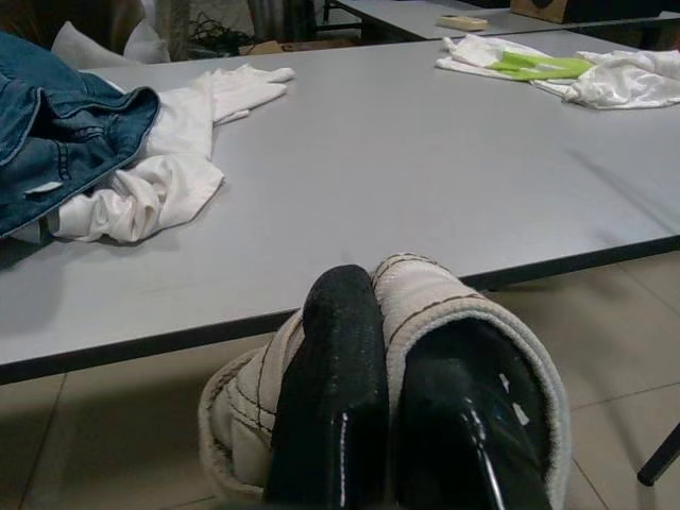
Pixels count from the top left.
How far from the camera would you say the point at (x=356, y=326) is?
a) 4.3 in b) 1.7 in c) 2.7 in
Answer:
c
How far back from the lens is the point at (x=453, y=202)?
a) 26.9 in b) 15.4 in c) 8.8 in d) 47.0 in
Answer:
b
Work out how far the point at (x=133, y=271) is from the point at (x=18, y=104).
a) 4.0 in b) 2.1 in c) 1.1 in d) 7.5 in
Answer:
d
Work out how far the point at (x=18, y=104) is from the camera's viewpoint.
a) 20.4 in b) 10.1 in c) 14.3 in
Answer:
c
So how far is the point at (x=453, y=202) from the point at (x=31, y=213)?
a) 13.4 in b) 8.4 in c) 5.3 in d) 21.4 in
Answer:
a
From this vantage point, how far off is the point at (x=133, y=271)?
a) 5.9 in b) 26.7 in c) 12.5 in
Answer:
c
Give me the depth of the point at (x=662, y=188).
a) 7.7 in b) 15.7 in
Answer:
b
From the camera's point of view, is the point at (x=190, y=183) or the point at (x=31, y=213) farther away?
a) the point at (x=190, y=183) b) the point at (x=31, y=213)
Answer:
a
